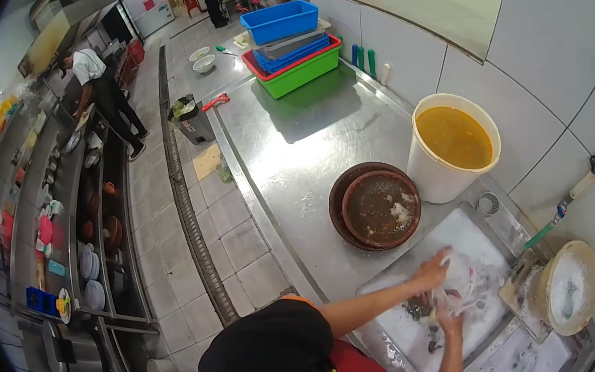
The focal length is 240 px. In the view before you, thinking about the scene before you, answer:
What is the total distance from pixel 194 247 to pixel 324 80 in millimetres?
1564

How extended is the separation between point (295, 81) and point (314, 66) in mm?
106

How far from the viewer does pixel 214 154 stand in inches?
84.06

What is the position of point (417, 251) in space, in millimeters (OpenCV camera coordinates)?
(359, 203, 646)

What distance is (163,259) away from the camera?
1.755 meters

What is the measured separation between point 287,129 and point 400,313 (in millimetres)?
758

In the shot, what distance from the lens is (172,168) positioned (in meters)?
2.236

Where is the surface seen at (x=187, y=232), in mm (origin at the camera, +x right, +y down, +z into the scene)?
(-925, 386, 1839)

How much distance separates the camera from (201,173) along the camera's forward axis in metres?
2.070

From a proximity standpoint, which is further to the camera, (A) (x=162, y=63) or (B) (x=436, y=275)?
(A) (x=162, y=63)

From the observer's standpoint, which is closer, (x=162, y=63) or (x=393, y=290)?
(x=393, y=290)

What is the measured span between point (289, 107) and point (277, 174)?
12.62 inches

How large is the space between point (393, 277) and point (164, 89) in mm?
3801

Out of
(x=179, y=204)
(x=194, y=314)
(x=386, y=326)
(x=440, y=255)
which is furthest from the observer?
(x=179, y=204)

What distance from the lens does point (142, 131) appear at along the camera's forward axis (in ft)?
8.590

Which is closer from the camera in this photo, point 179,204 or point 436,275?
point 436,275

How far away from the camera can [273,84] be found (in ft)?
3.118

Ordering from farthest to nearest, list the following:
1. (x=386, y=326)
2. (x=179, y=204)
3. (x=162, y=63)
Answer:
1. (x=162, y=63)
2. (x=179, y=204)
3. (x=386, y=326)

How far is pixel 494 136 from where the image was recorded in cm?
43.5

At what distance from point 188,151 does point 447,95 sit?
233.4 cm

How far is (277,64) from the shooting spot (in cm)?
88.2

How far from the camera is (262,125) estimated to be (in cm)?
95.9

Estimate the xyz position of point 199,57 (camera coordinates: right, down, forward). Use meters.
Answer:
(-0.670, -0.816, 1.318)
